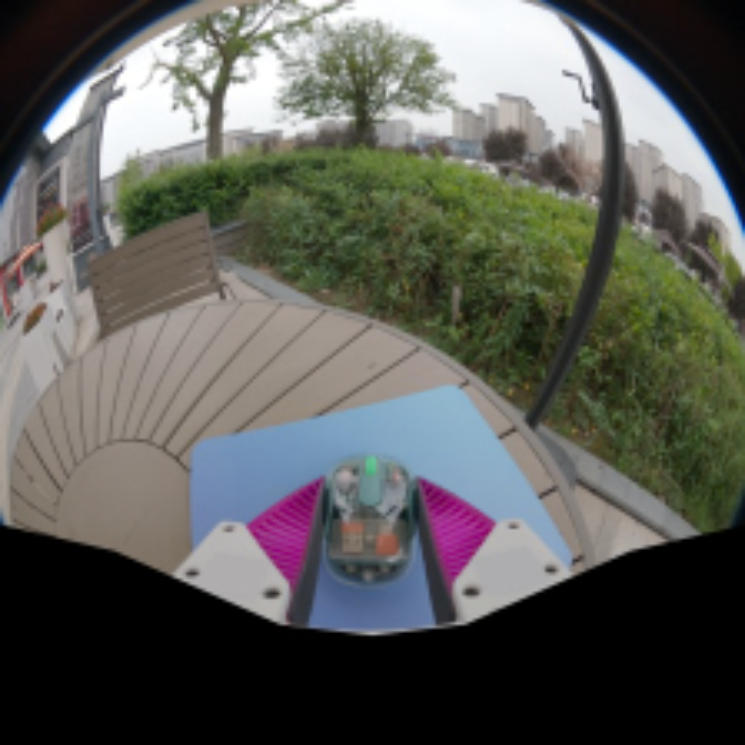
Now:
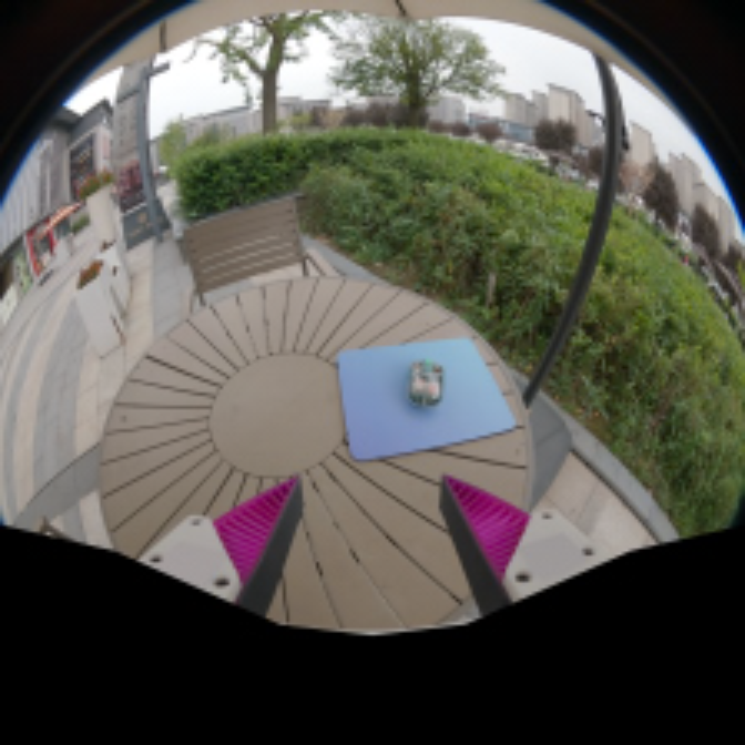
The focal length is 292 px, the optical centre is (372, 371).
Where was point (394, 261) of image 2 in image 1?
[342, 285]
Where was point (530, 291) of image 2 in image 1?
[505, 300]
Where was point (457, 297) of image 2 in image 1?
[416, 319]
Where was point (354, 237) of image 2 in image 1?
[296, 263]
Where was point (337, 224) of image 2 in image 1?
[277, 250]
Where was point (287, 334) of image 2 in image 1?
[137, 402]
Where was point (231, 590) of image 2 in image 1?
on the gripper
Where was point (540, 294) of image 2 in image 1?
[518, 302]
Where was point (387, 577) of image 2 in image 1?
out of view
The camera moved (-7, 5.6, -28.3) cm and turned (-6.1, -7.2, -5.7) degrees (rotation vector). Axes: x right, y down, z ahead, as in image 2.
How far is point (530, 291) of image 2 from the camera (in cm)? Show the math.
Same point in image 1: (505, 300)
Lens distortion: too large to triangulate
Depth by eye ≈ 135.6 cm
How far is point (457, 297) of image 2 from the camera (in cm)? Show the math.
Same point in image 1: (416, 319)
Lens distortion: small
Corrected for the turn = (416, 319) rotated by (6.1, 7.2, 5.7) degrees = (463, 291)
Parallax in x = 463 - 457 = 6 px, too small to triangulate
Depth by eye ≈ 178.5 cm
